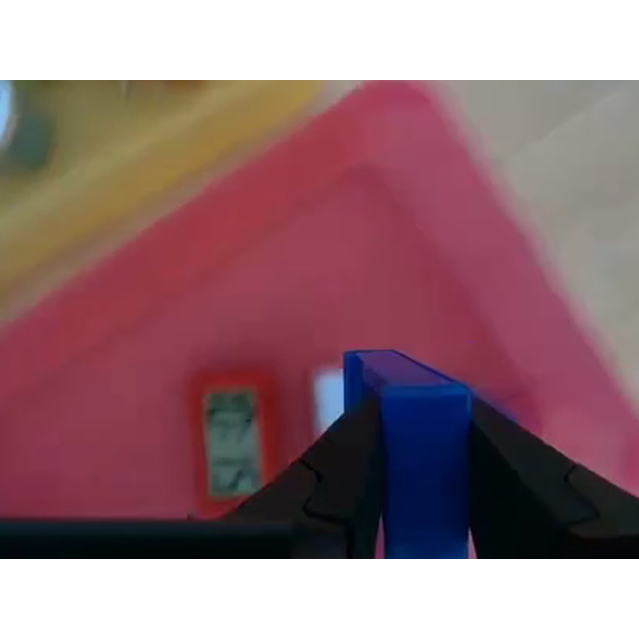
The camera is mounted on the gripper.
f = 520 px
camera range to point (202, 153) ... 0.217 m
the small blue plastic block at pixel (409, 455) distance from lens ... 0.088 m
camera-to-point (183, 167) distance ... 0.219 m
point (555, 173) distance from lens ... 0.248 m
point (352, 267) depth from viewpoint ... 0.241 m
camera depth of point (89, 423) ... 0.233 m
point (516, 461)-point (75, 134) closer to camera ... Point (516, 461)
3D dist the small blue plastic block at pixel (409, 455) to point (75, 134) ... 0.212 m
